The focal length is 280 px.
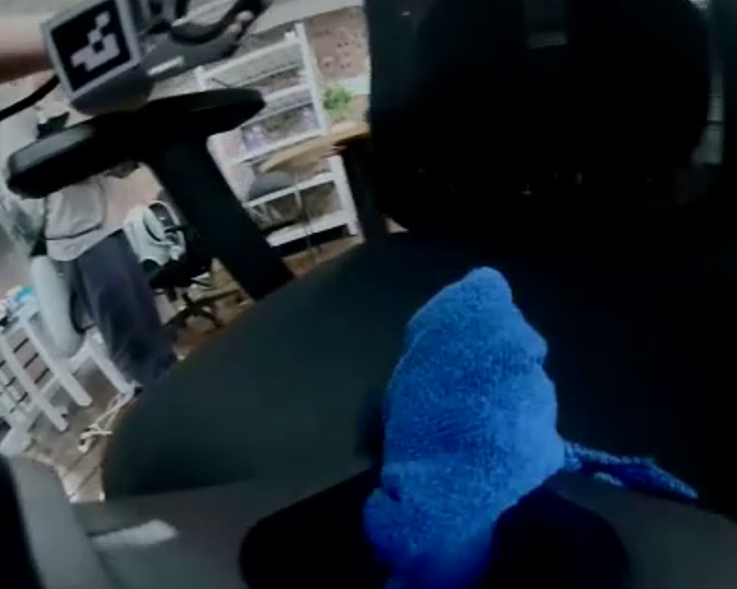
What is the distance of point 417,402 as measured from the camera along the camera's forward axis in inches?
3.02

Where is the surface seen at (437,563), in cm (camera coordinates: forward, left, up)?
(5.5, -1.4, -7.1)

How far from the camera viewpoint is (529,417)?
6.3 centimetres

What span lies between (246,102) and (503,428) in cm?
34.5

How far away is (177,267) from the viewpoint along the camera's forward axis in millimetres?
1722

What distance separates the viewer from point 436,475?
65mm

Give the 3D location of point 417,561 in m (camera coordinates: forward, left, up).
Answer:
(0.057, -0.009, -0.071)

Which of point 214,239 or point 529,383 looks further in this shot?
point 214,239

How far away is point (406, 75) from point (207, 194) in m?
0.252

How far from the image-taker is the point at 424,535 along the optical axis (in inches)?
2.30

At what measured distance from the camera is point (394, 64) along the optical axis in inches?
11.44

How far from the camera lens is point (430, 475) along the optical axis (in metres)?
0.066

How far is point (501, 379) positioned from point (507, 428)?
0.013m

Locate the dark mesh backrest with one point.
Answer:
(559,44)

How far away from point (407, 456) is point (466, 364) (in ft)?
0.102

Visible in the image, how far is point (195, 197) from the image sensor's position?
275mm

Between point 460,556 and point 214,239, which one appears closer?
point 460,556
